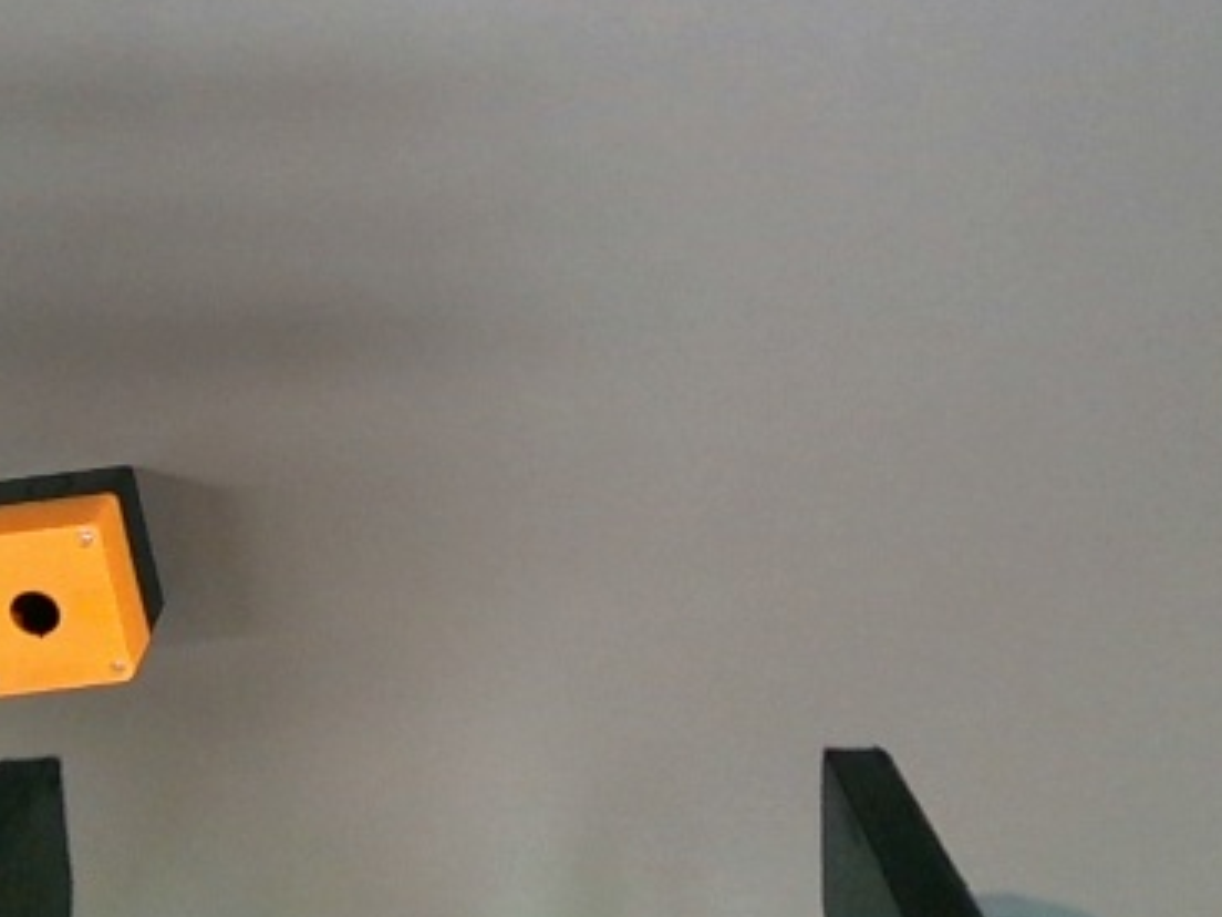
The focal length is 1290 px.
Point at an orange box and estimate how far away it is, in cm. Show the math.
Pixel: (44, 566)
Opposite edges: (35, 480), (60, 688)
Span in pixels = √((60 - 35)² + (688 - 480)²) = 209 px
True span ≈ 9.4 cm
Depth = focal length × true span / span in pixels = 1290 × 9.4 / 209 = 58.0 cm
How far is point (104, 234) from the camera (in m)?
0.575
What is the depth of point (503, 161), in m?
0.574
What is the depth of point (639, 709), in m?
0.661
